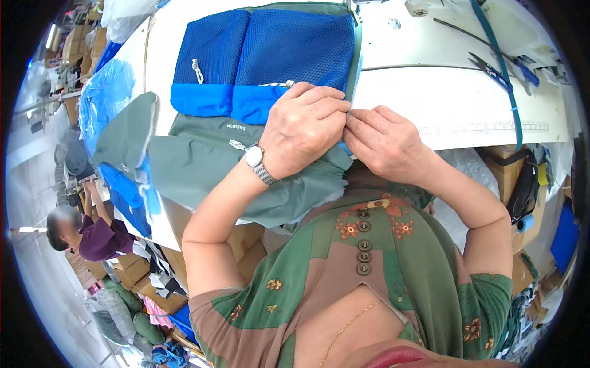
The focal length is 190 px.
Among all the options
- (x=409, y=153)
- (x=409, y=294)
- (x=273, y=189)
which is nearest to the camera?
(x=409, y=294)

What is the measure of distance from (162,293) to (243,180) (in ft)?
3.204

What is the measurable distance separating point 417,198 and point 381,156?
255 mm

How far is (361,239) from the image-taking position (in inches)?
8.06

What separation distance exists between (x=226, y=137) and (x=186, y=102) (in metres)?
0.094

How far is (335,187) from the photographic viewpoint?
26.3 centimetres

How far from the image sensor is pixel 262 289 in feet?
0.619

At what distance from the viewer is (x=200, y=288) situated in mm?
190

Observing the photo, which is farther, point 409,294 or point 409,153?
point 409,153

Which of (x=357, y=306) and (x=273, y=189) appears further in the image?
(x=273, y=189)

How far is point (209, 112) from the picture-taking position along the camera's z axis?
0.253 meters

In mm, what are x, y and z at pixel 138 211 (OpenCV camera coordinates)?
(-458, 90, 403)

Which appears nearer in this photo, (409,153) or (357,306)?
(357,306)

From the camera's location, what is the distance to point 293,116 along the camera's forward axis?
0.168 m

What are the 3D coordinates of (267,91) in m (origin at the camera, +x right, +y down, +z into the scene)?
(-0.037, -0.114, 0.221)

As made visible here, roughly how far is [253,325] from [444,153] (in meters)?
0.650

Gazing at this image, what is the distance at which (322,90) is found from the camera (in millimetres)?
179

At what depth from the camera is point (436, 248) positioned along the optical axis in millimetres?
164

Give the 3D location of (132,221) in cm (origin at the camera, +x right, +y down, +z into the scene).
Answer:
(-51.0, 12.5, 41.2)

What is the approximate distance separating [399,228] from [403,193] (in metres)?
0.198

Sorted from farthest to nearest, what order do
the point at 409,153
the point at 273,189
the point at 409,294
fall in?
the point at 273,189, the point at 409,153, the point at 409,294

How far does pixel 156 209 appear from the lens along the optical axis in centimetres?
40.6

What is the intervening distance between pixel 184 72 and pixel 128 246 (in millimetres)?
1094
